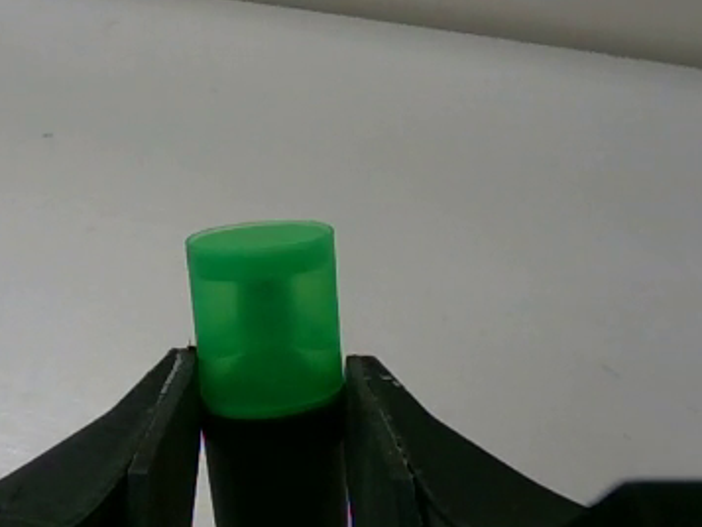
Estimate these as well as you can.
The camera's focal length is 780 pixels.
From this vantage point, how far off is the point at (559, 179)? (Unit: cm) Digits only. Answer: 49.1
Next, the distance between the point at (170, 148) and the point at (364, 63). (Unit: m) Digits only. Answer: 0.147
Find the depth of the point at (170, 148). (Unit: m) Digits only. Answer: 0.486
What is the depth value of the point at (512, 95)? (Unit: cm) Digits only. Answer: 52.5
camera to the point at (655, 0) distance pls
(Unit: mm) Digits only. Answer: 513
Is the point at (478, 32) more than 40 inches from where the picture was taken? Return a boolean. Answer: False
